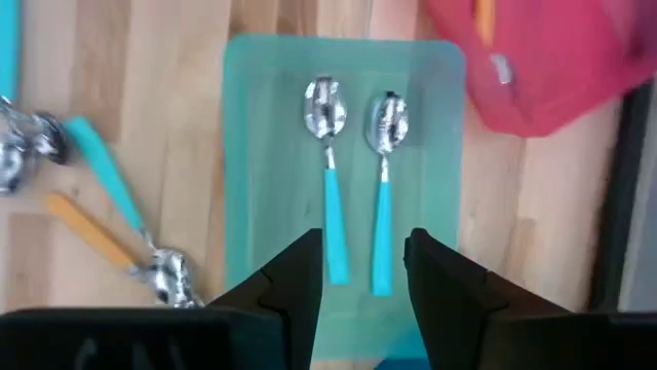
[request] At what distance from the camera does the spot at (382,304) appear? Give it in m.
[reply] 0.332 m
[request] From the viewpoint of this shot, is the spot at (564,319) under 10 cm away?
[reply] Yes
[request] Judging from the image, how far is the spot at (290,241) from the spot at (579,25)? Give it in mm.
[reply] 360 mm
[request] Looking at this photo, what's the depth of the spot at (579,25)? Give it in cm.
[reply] 33.1 cm
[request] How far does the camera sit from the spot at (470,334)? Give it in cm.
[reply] 6.4 cm
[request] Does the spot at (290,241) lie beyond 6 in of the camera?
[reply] Yes
